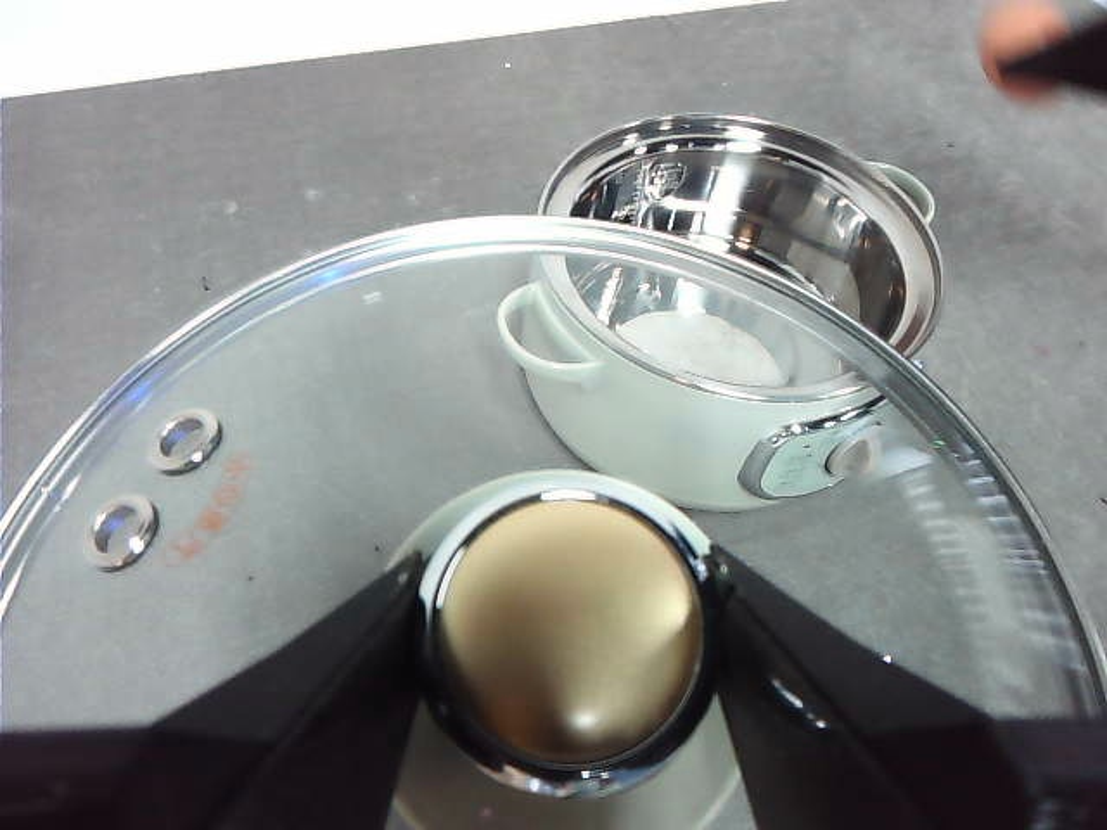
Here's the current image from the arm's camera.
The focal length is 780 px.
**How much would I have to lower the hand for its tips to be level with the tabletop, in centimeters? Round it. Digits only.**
31

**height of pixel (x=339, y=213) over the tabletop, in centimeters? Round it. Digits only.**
0

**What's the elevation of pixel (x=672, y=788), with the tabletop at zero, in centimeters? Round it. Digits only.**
33

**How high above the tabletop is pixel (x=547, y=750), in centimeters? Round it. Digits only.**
34

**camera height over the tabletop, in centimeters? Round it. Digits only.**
44

